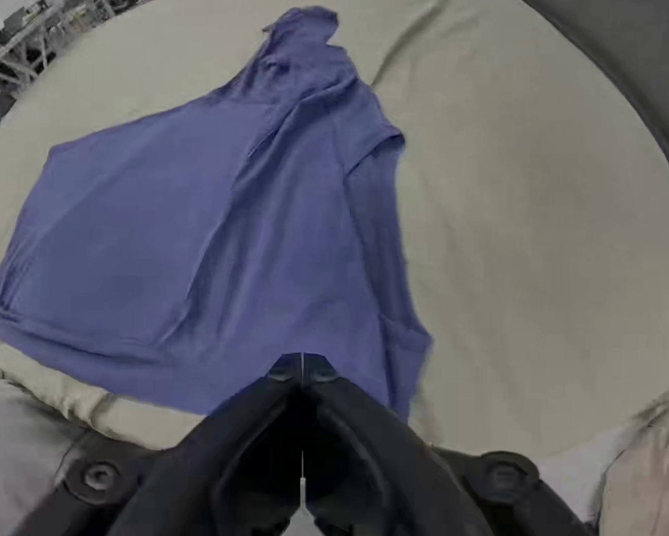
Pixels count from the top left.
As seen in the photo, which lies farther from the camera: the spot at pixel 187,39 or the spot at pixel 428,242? My answer is the spot at pixel 187,39.
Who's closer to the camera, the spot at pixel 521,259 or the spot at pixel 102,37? Closer: the spot at pixel 521,259
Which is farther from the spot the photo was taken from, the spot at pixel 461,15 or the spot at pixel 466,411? The farther one is the spot at pixel 461,15.
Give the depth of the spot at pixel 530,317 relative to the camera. I'd say 8.6 inches.
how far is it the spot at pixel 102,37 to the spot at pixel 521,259 Around 55.1 inches, point to point.
